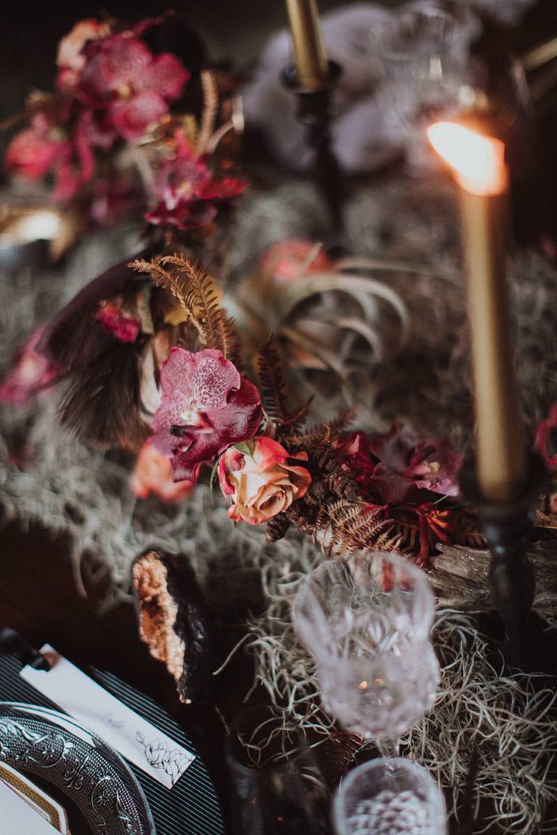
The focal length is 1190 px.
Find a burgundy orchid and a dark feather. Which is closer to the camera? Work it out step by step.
Burgundy orchid: at (201, 409), depth ≈ 70.6 cm
Dark feather: at (80, 318), depth ≈ 79.5 cm
Depths: 70.6 < 79.5
Closer to the camera: burgundy orchid
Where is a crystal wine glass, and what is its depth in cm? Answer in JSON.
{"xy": [371, 642], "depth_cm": 69.9}
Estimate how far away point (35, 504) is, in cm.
92.3
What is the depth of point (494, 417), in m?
0.599
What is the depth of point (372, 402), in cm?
90.4
